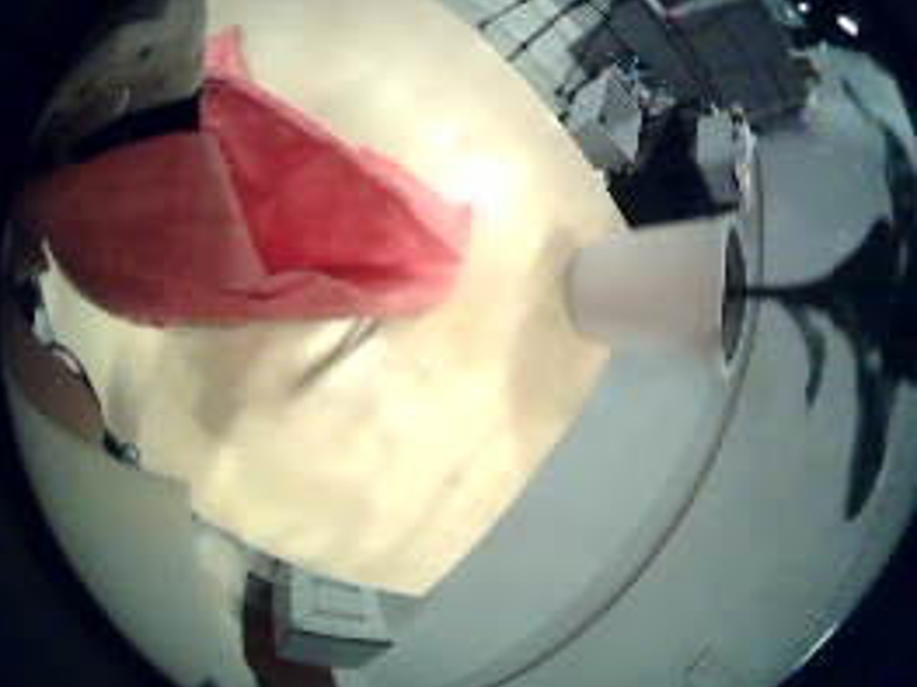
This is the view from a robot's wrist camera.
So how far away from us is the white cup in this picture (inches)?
Roughly 9.4 in.
